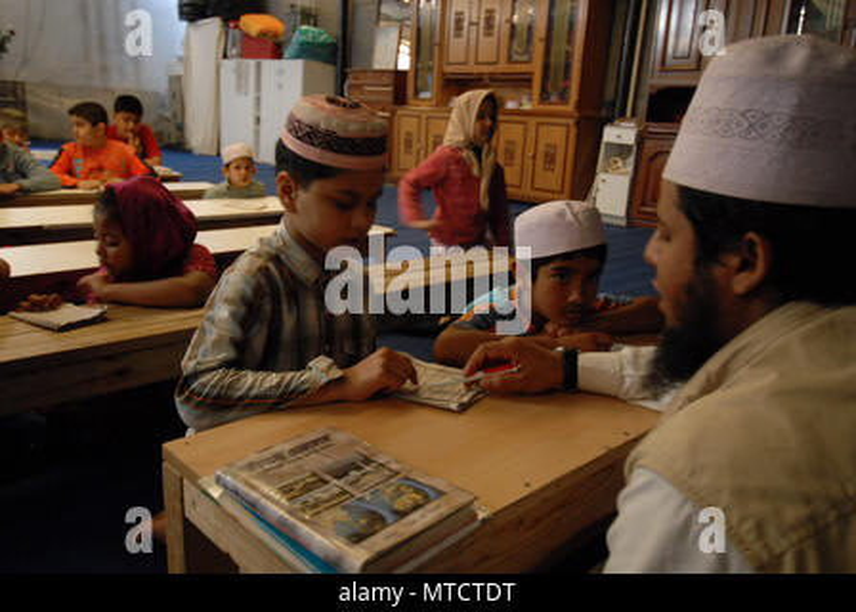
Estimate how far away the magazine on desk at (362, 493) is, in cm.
80.0
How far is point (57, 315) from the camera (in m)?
1.895
